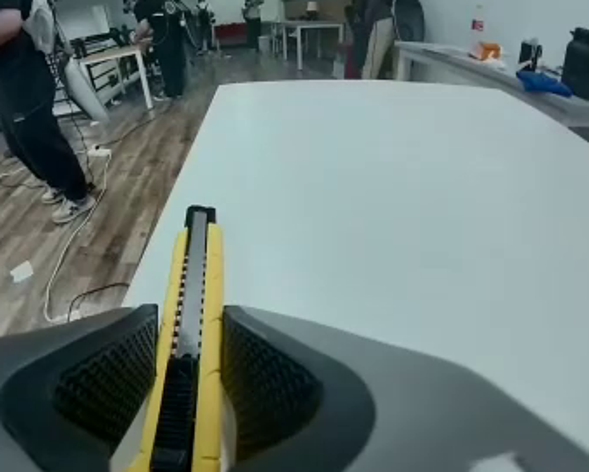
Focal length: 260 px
depth at the point at (388, 188) (meters): 0.221
the point at (91, 228) camera distance (meters): 1.069
the point at (428, 151) distance from lens (meters): 0.268
the point at (383, 45) distance from viewpoint (meters): 1.930
the point at (306, 219) depth estimate (meters): 0.190
the point at (28, 158) distance to camera (meters): 0.736
